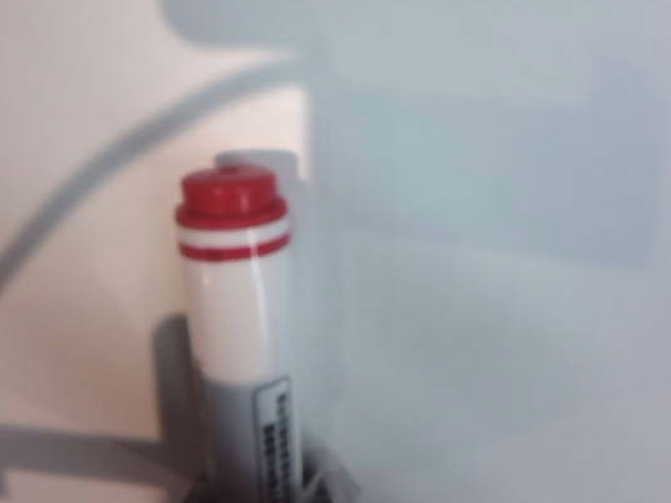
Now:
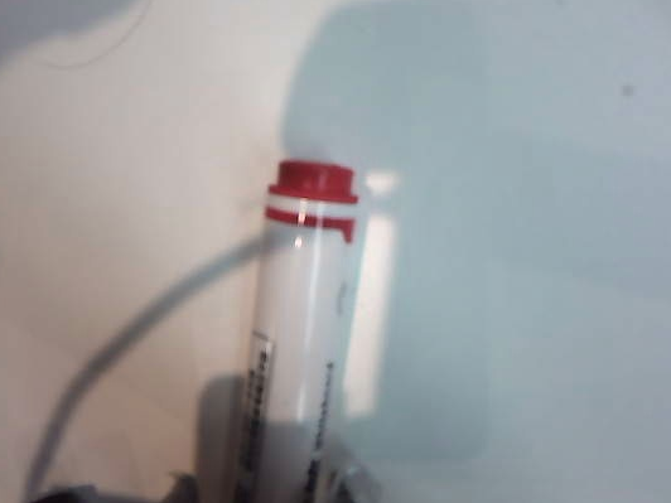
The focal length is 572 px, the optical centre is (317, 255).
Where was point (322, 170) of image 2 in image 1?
moved
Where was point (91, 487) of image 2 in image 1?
out of view
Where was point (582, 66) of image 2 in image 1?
out of view
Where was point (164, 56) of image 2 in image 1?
out of view
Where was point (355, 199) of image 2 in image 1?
moved
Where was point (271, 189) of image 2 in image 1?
moved
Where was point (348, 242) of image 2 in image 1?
moved
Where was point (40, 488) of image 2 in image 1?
out of view
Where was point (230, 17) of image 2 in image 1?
out of view
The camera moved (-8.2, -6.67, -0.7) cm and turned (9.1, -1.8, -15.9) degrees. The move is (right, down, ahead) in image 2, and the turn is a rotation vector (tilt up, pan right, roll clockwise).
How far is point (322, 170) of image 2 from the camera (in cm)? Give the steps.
In image 1: it moved, so can't triangulate
Depth by eye ≈ 9.1 cm
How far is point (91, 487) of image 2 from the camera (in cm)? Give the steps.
In image 1: out of view, so can't triangulate
Depth by eye ≈ 12.2 cm
